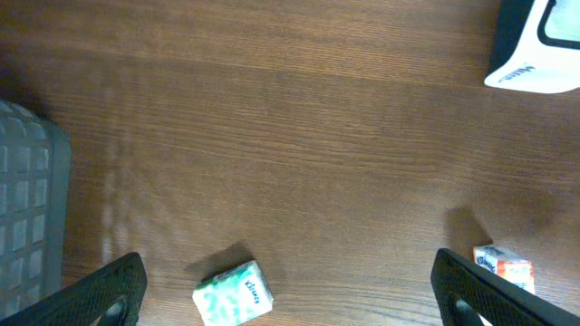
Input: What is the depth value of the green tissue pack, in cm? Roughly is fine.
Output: Approx. 31 centimetres.
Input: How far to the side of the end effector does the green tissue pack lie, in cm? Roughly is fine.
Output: Left: 6 centimetres.
